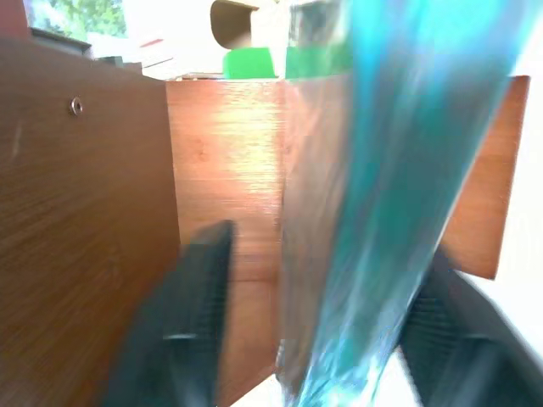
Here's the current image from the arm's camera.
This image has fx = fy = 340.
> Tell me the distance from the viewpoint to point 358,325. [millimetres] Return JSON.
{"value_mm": 70}
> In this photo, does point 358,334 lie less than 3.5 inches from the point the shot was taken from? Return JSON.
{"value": true}
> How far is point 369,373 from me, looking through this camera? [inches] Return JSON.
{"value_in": 3.0}
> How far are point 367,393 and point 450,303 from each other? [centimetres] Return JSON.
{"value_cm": 3.3}
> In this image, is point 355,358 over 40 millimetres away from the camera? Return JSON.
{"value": true}
